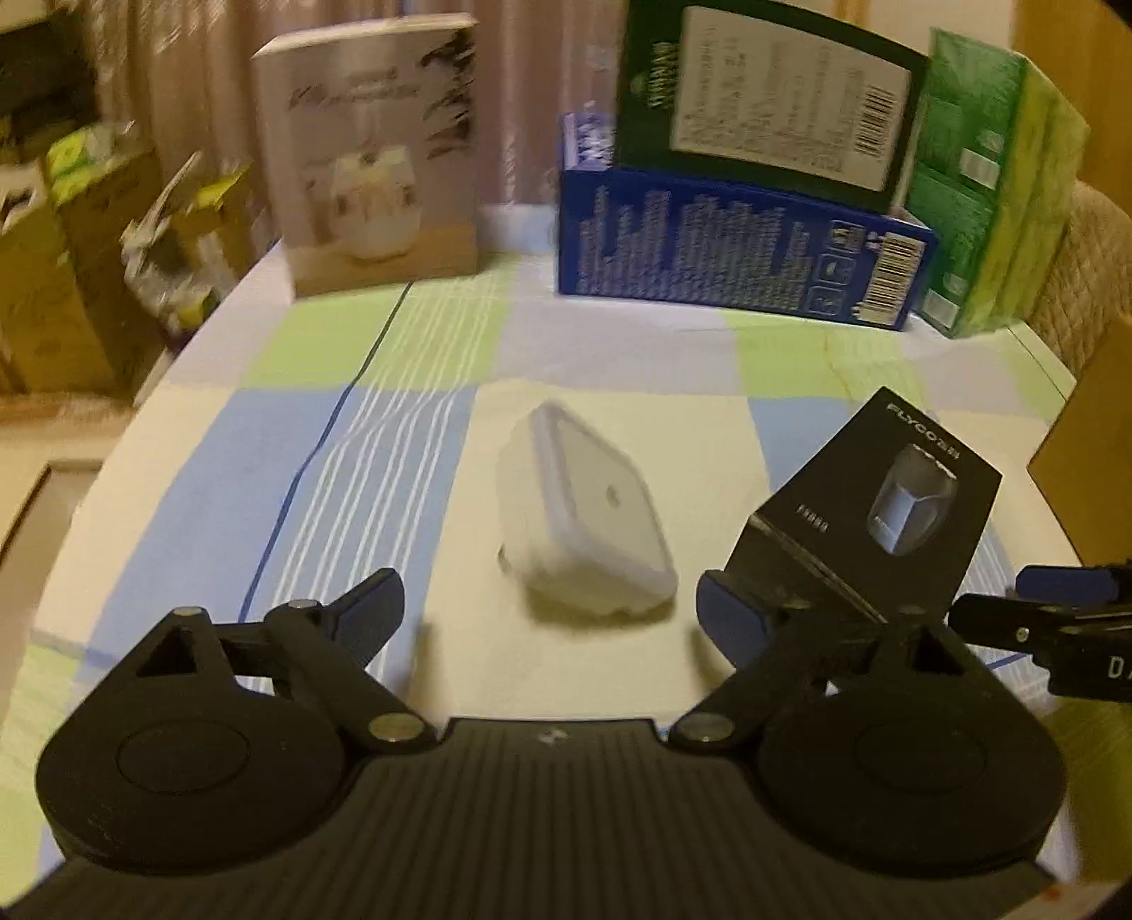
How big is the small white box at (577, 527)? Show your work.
Actual span ≈ 7.1 cm
Edges: (537, 408), (607, 613)
Span in the image = √((607 - 537)² + (613 - 408)²) = 217 px
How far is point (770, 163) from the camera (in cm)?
27.1
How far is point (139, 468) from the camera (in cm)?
21.7
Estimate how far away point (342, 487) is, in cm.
22.0
